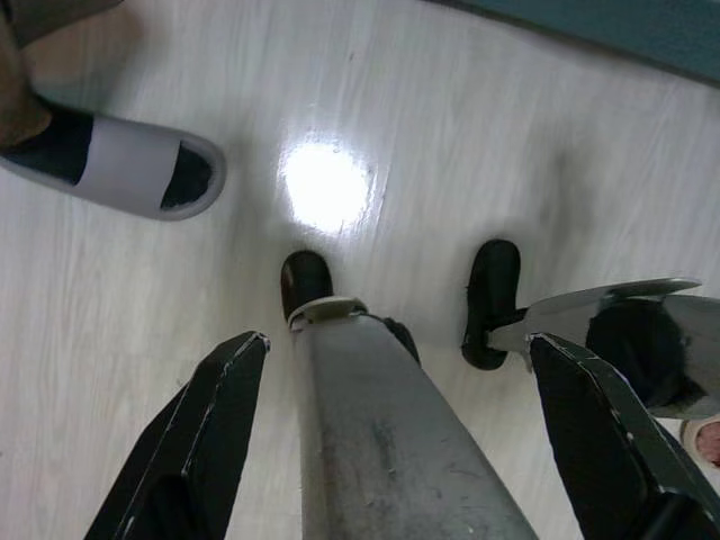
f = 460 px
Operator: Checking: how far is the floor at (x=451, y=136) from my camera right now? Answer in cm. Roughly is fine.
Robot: 61
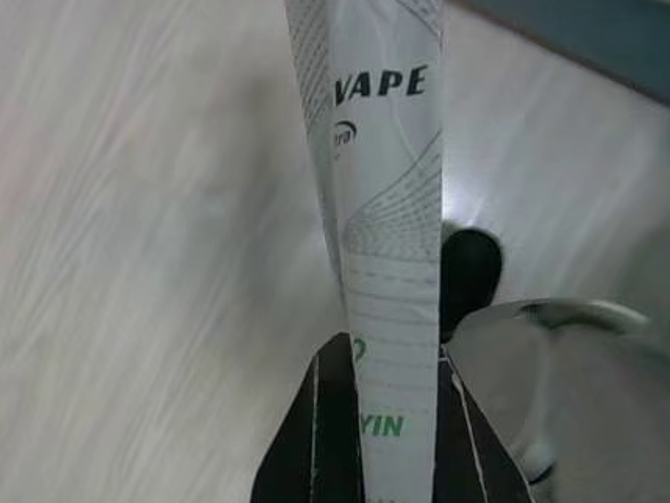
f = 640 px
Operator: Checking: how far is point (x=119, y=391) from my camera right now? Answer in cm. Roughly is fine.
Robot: 65
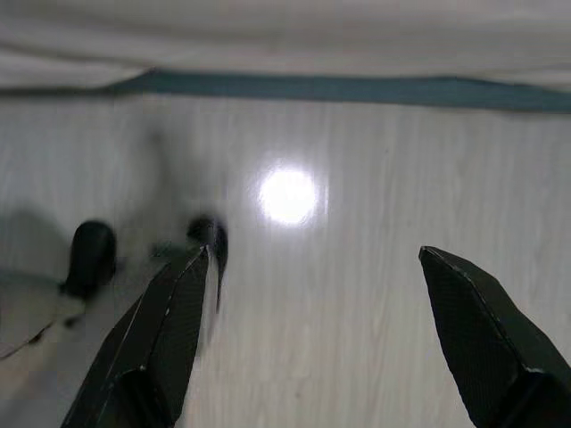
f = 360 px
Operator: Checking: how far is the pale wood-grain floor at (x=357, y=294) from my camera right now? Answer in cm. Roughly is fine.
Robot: 65
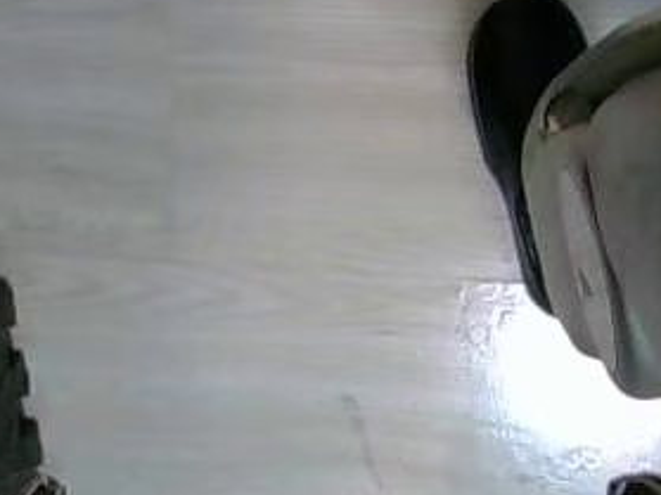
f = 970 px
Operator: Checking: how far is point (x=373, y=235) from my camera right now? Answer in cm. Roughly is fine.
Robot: 61
